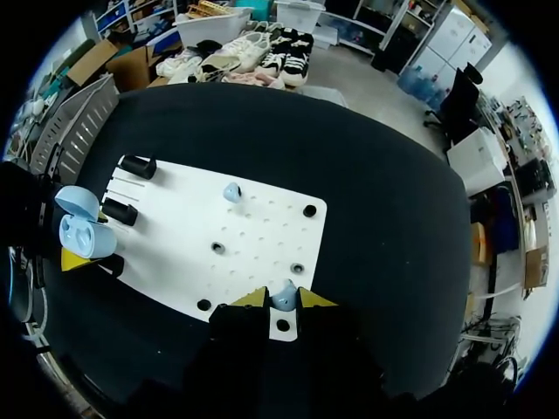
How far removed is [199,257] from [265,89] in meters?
0.27

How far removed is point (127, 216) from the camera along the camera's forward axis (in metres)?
0.14

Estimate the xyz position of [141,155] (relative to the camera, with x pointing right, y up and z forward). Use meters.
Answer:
(-0.204, 0.092, 0.196)

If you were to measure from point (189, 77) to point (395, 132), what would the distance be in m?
0.68

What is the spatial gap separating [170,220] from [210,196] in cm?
5.3

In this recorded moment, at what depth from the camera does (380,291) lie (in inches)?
7.62

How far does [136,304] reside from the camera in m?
0.15

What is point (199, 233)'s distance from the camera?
0.580 ft

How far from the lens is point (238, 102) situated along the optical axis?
0.24 m

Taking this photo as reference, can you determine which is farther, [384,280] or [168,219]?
[384,280]

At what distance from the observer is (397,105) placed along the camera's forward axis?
58.90 inches

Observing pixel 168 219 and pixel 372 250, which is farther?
pixel 372 250

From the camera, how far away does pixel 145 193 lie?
17.8cm

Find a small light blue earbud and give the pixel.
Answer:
(284, 299)

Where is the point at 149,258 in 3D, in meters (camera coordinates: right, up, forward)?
(-0.148, -0.044, 0.162)

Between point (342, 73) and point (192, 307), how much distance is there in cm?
228.9

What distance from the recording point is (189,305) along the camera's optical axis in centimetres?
15.7
